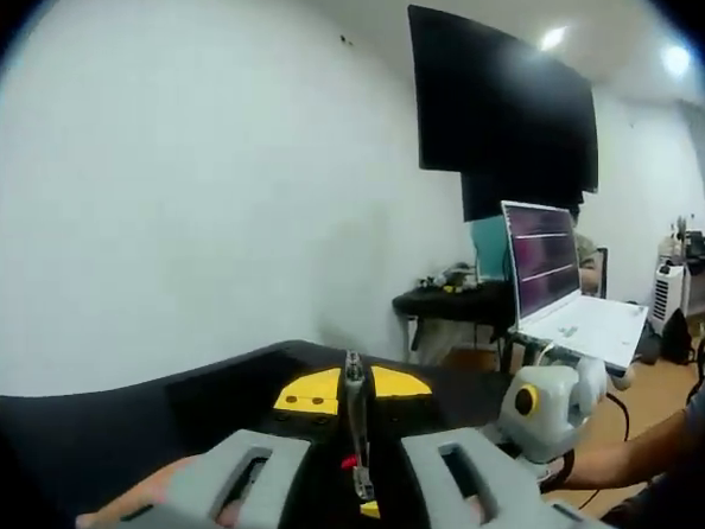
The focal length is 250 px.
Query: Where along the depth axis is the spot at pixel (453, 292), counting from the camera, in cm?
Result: approximately 125.3 cm
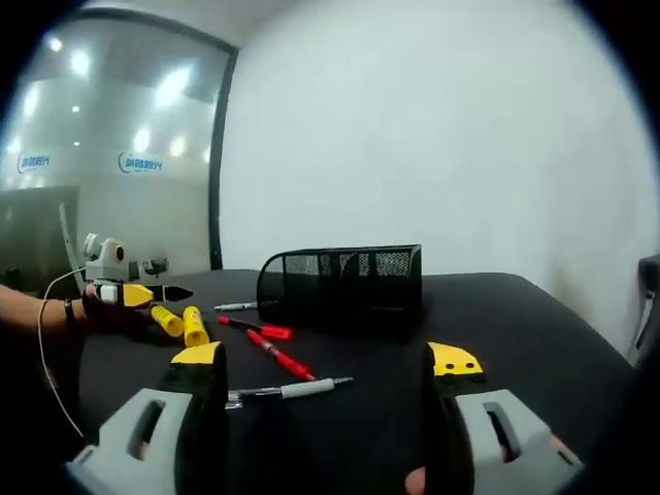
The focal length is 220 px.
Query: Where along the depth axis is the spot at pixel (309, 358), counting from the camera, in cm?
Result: approximately 19.4 cm
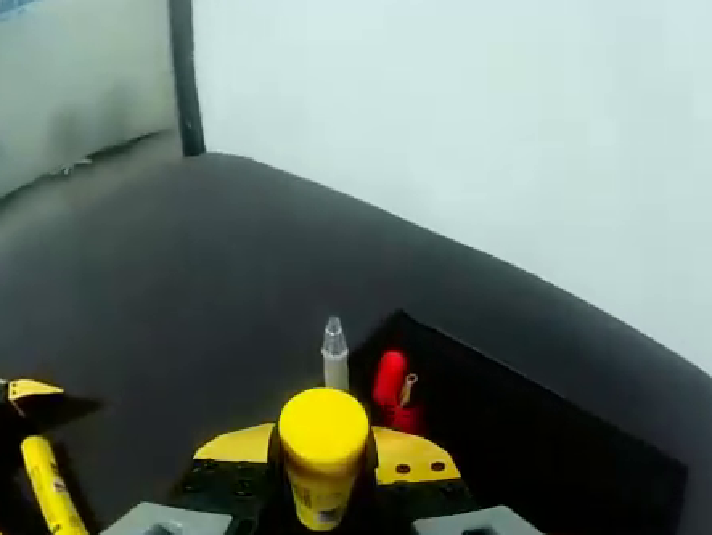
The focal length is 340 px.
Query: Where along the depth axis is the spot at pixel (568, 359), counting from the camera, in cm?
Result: approximately 29.4 cm
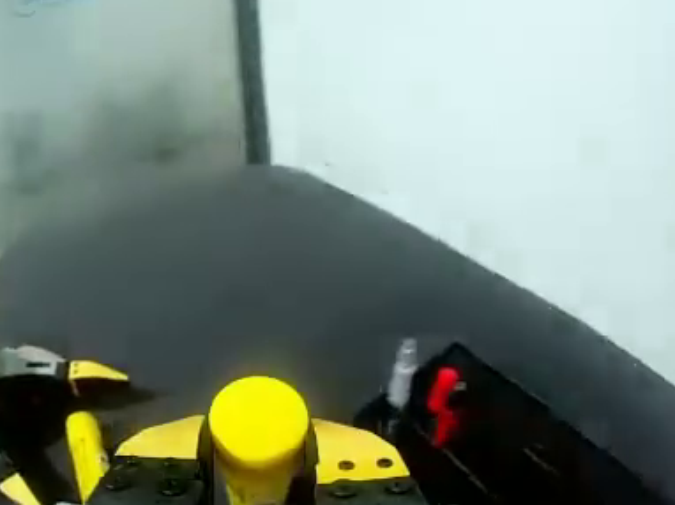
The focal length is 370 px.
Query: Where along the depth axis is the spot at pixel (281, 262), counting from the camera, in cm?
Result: approximately 52.7 cm
